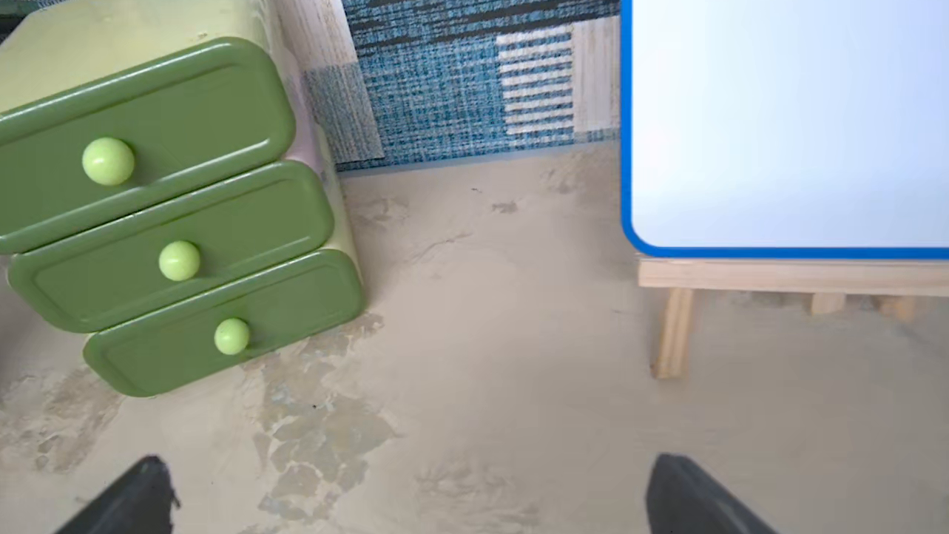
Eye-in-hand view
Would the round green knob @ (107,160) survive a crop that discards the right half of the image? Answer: Yes.
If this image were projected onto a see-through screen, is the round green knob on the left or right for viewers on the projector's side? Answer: Left.
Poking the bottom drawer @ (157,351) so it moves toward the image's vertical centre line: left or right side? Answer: Left.
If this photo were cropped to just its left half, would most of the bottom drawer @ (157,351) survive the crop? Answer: Yes.
